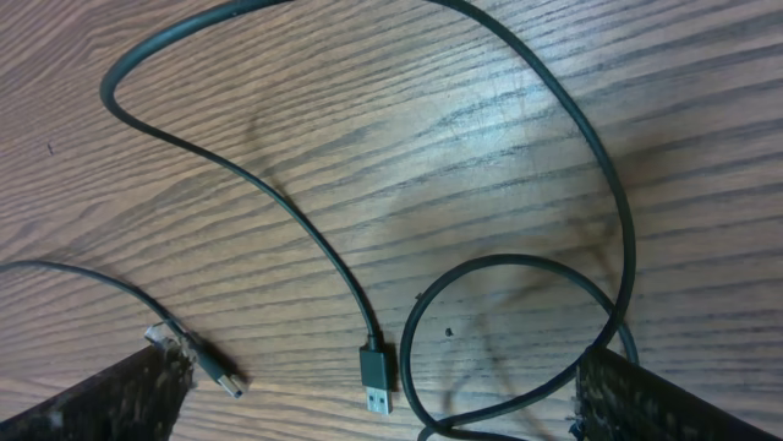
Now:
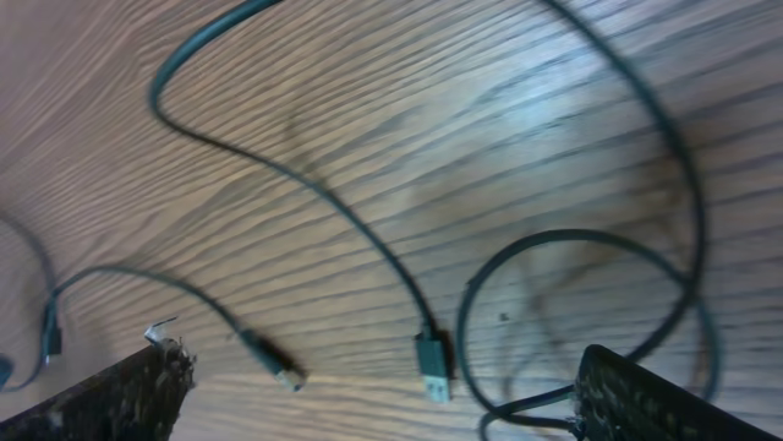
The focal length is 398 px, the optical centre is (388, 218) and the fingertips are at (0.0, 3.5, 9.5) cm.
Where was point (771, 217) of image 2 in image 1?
[686, 253]
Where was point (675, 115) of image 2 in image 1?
[614, 155]
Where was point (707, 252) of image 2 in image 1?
[633, 281]
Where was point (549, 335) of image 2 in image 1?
[490, 351]
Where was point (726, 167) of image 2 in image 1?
[653, 206]
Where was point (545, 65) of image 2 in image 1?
[503, 96]
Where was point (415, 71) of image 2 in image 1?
[381, 88]
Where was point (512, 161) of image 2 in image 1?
[466, 183]
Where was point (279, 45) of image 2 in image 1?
[247, 46]
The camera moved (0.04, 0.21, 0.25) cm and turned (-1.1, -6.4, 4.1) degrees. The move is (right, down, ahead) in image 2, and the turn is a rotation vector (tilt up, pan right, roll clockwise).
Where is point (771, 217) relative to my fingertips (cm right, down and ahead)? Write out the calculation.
In image 1: (686, 253)
Lens distortion: small
Without the rotation = (686, 253) rotated by (1.1, 6.4, -4.1) degrees = (763, 223)
Disparity in x = 763 - 771 = -8 px, too small to triangulate
Estimated depth ≈ 11.8 cm
Right of the camera = (x - centre x) * depth / focal length = (771 - 388) * 11.8 / 398 = 11.4 cm
Down from the camera = (y - centre y) * depth / focal length = (217 - 218) * 11.8 / 398 = 0.0 cm
Offset = (right, down, depth) - fingertips = (11.4, 0.0, 11.8) - (0.0, 3.5, 9.5) = (11.4, -3.5, 2.3) cm
Between the fingers? no
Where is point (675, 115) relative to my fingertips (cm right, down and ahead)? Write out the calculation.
In image 1: (614, 155)
Lens distortion: small
Without the rotation = (614, 155) rotated by (1.1, 6.4, -4.1) degrees = (672, 123)
Disparity in y = 123 - 115 = 8 px, too small to triangulate
Estimated depth ≈ 12.3 cm
Right of the camera = (x - centre x) * depth / focal length = (675 - 388) * 12.3 / 398 = 8.9 cm
Down from the camera = (y - centre y) * depth / focal length = (115 - 218) * 12.3 / 398 = -3.2 cm
Offset = (right, down, depth) - fingertips = (8.9, -3.2, 12.3) - (0.0, 3.5, 9.5) = (8.9, -6.7, 2.8) cm
Between the fingers? no
